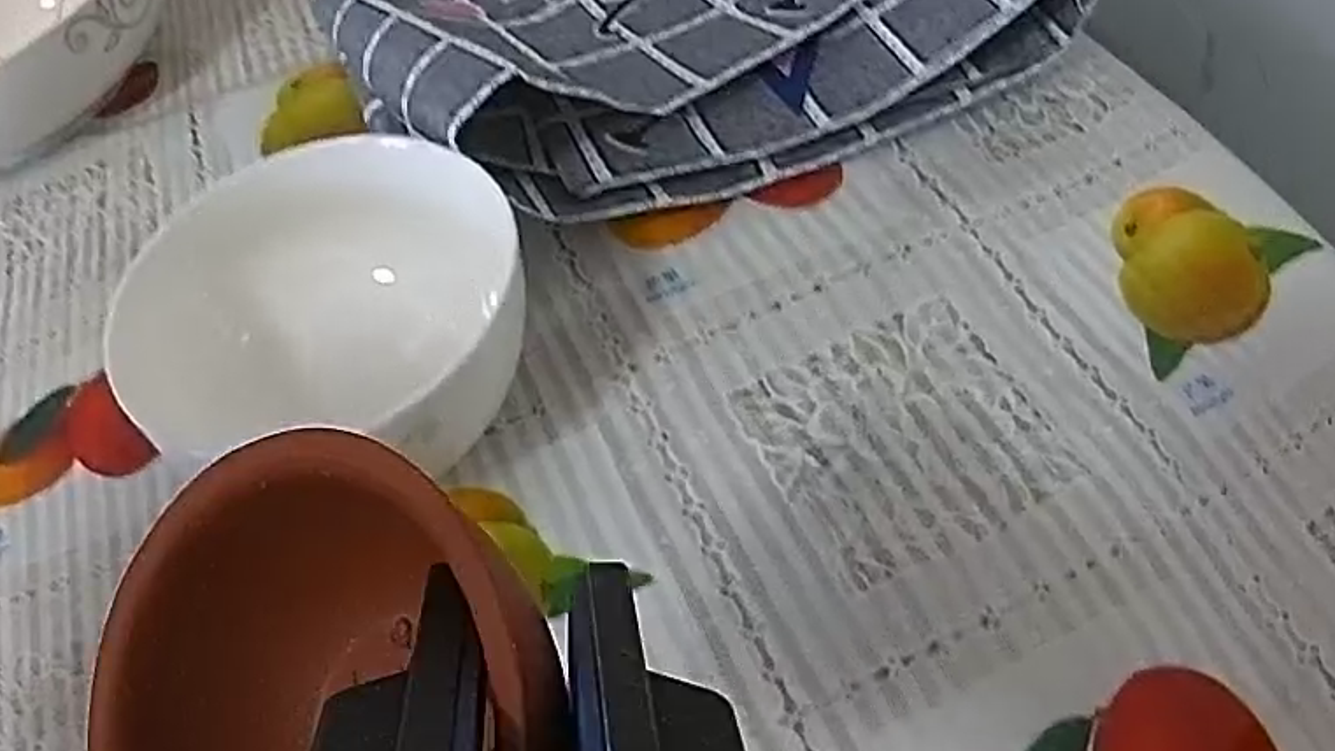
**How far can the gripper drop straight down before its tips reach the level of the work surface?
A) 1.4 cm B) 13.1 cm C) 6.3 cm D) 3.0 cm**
B) 13.1 cm

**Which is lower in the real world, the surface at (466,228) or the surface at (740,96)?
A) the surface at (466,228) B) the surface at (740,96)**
B) the surface at (740,96)

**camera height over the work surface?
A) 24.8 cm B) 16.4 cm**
A) 24.8 cm

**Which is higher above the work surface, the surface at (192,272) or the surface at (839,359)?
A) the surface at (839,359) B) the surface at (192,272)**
B) the surface at (192,272)

